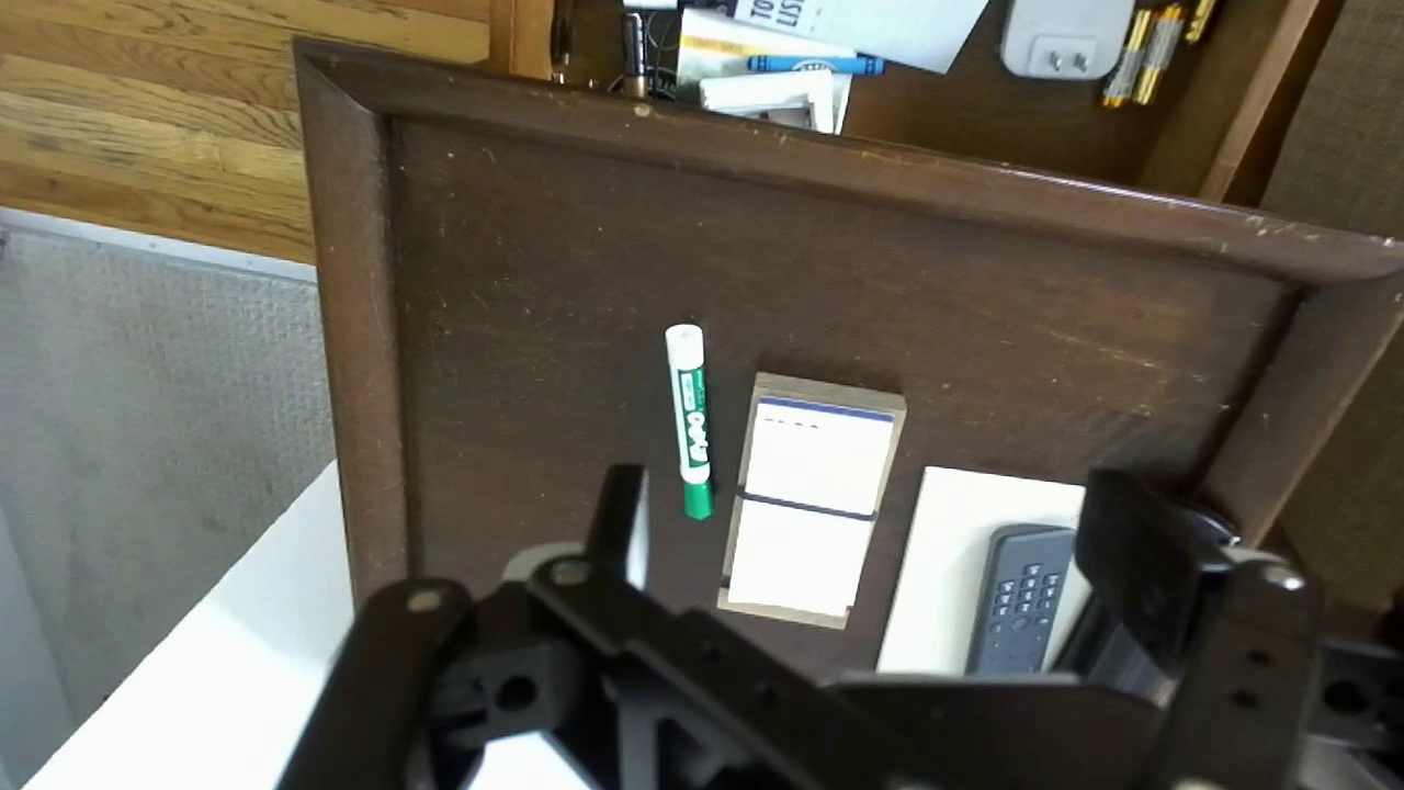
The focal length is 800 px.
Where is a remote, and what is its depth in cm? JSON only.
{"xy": [1023, 605], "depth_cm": 45.3}
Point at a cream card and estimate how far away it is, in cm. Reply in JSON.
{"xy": [943, 572], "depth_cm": 47.5}
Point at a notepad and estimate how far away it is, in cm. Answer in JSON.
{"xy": [817, 461], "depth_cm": 43.2}
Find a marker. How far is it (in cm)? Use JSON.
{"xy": [690, 421], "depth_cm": 43.9}
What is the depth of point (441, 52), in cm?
105.8
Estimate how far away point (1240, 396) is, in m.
0.404
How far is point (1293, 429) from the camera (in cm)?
38.6
